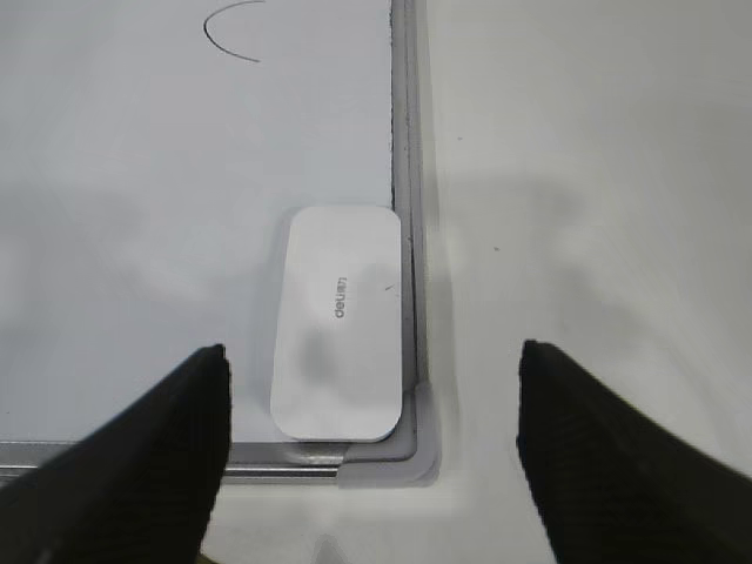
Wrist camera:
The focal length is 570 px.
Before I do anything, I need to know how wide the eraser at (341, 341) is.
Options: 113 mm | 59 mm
59 mm
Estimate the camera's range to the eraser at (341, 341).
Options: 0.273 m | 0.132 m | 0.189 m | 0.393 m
0.273 m
